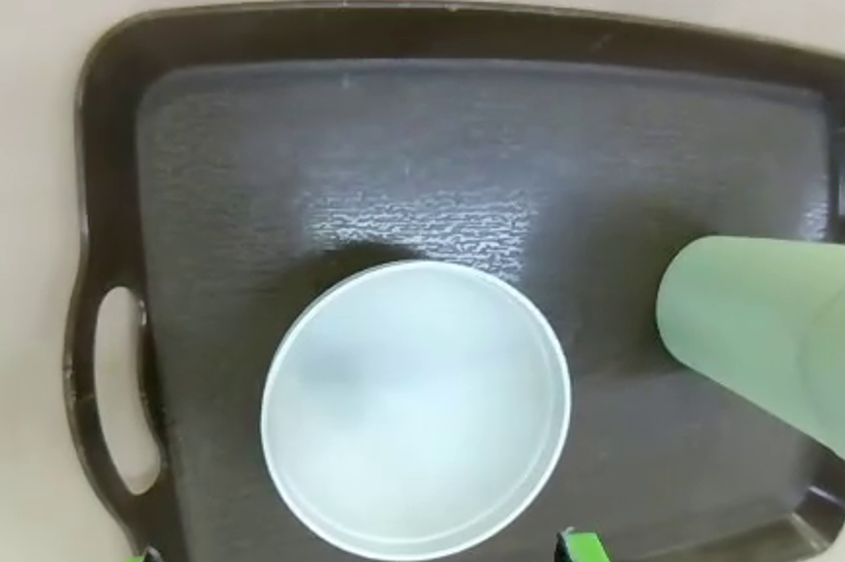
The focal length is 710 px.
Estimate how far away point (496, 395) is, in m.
0.291
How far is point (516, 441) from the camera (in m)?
0.285
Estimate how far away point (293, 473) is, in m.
0.257
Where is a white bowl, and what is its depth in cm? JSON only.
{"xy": [414, 412], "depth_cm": 29.5}
